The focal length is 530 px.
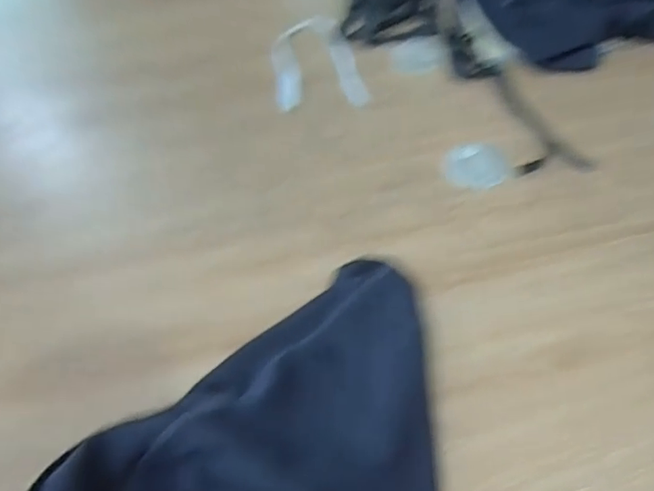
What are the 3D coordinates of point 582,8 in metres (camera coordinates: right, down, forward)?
(0.306, -0.280, 0.624)

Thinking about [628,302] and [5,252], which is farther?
[5,252]

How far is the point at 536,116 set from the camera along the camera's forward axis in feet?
1.972

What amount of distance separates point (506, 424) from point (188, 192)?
37.7 cm

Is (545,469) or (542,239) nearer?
(545,469)

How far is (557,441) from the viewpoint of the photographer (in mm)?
376

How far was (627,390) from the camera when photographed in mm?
399

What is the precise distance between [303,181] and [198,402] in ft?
0.826

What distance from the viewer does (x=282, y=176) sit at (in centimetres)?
55.9

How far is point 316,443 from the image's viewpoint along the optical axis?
359mm

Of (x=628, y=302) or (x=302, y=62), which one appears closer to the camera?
(x=628, y=302)

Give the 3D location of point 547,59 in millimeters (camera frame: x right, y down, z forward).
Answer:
(276, -228, 650)

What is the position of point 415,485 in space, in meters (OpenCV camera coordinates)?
(0.062, 0.169, 0.348)

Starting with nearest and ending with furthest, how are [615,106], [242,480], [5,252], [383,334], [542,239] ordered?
[242,480], [383,334], [542,239], [5,252], [615,106]

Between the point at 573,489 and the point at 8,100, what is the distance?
72.3 centimetres

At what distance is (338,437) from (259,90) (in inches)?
16.95

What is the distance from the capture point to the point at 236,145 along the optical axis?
0.595 m

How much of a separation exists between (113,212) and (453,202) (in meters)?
0.335

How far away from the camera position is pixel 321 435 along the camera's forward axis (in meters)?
0.364

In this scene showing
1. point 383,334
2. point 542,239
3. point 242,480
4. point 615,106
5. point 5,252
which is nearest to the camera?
point 242,480

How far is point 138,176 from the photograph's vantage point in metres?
0.579

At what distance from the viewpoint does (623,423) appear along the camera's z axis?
0.383 m

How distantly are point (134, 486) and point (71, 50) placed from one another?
691 millimetres
